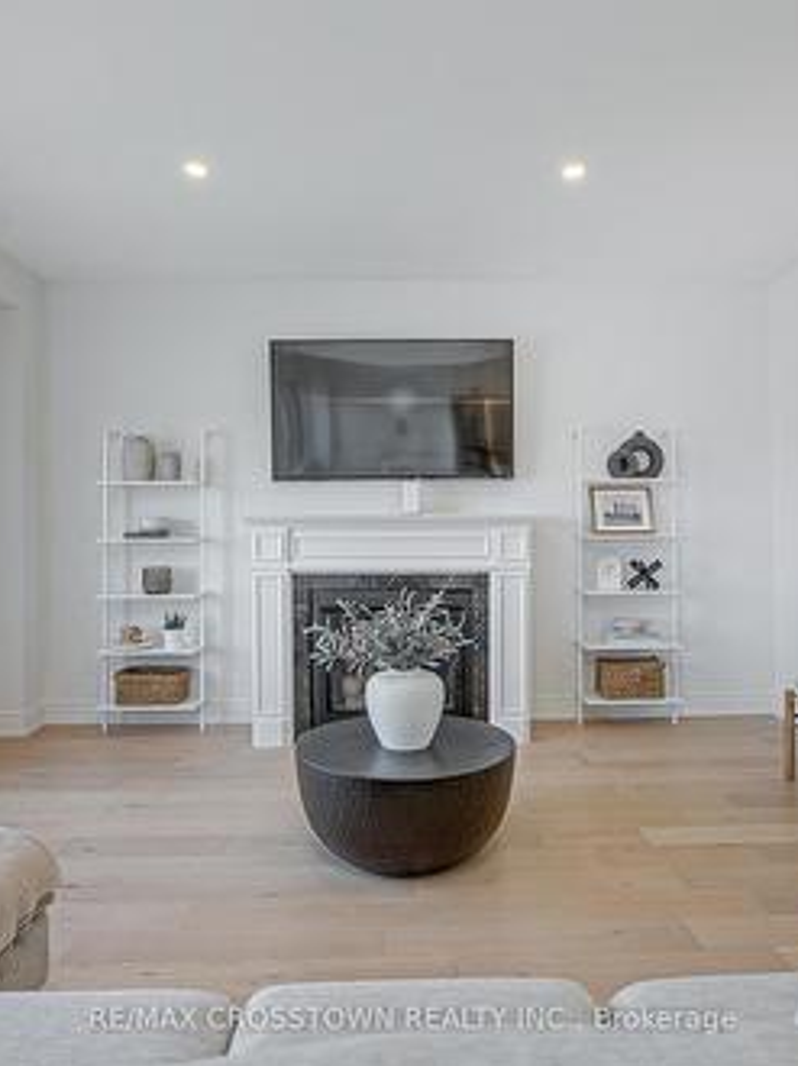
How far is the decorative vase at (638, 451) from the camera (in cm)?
440.2
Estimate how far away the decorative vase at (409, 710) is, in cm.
258.6
